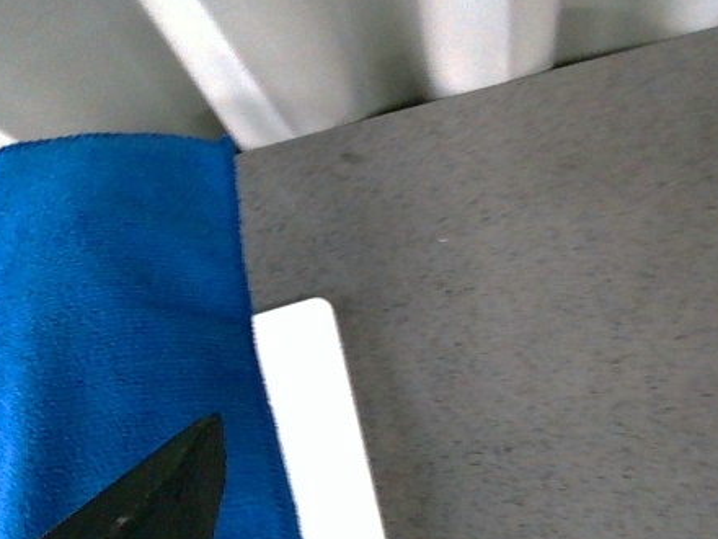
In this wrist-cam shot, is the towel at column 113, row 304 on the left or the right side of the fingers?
left
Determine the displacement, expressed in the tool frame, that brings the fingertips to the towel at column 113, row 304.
left 12.3 cm, down 5.1 cm, forward 13.1 cm
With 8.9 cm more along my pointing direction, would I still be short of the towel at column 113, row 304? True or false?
true
